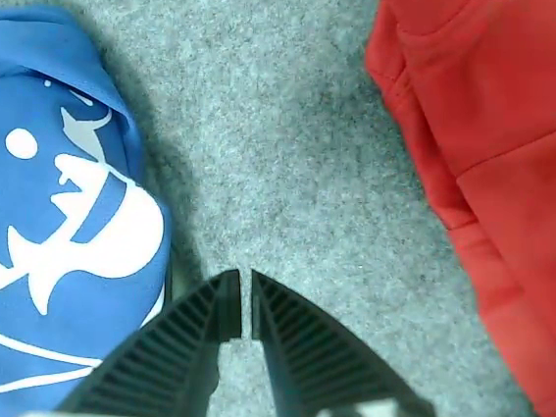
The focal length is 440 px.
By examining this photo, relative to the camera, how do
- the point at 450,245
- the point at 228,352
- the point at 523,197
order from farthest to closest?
the point at 228,352
the point at 450,245
the point at 523,197

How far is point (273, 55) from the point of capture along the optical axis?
188mm

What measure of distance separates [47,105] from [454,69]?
149 millimetres

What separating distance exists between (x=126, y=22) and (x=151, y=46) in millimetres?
17

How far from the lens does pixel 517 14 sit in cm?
14.4

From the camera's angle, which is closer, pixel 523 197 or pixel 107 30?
pixel 523 197

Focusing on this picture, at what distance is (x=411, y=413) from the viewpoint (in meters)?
0.08

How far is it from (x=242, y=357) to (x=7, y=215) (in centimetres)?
11.7

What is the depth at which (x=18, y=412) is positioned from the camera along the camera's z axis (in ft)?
0.57

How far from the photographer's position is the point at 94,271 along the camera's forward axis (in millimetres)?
172

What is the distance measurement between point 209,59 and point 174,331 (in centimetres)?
13.2

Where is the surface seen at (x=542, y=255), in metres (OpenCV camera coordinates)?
(0.094, 0.017, 0.161)

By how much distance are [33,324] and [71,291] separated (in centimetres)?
1.9

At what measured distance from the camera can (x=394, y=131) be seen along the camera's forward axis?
0.18 meters

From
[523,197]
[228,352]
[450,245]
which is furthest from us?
[228,352]

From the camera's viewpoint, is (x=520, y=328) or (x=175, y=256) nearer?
(x=520, y=328)

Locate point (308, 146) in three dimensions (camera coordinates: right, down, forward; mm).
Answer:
(13, -26, 190)

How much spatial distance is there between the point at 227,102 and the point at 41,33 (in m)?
0.08

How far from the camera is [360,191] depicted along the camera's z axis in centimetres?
18.7

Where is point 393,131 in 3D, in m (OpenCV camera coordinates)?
(0.047, -0.031, 0.183)

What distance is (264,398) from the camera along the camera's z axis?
0.21 meters

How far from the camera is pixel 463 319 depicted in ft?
0.60

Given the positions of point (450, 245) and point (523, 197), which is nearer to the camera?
point (523, 197)
